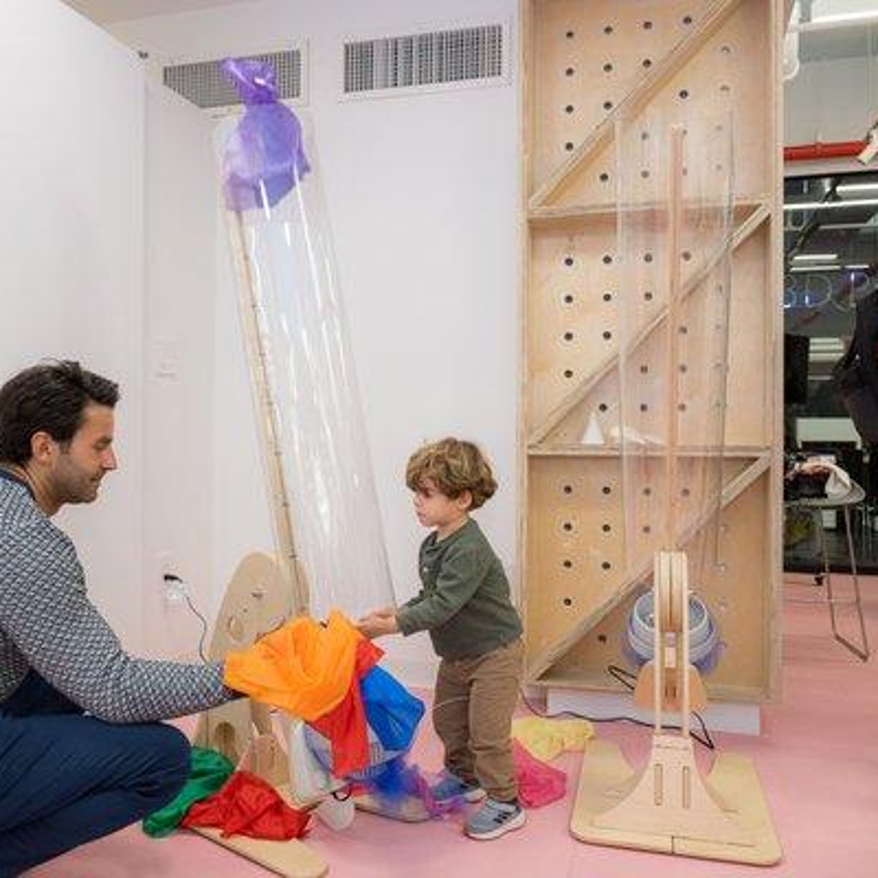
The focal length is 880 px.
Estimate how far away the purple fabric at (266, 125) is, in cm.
201.0
